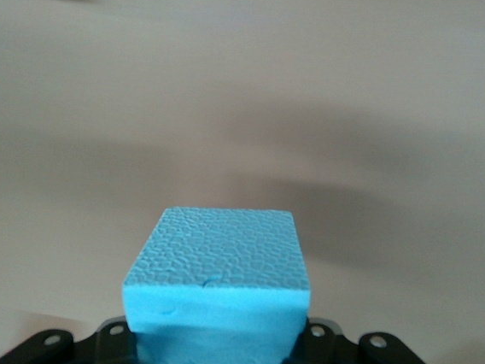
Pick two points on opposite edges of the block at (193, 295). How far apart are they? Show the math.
Physical span ≈ 5.6 cm
Opposite edges: (123, 295), (309, 295)
Span in pixels = 309 - 123 = 186 px
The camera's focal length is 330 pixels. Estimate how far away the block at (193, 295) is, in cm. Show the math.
Distance from the camera = focal length * physical span / span in pixels = 330 * 5.6 / 186 = 9.9 cm
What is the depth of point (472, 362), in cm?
37.3
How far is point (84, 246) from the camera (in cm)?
33.2
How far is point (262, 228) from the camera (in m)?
0.13
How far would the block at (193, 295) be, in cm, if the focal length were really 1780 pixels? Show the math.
Distance from the camera = focal length * physical span / span in pixels = 1780 * 5.6 / 186 = 53.6 cm
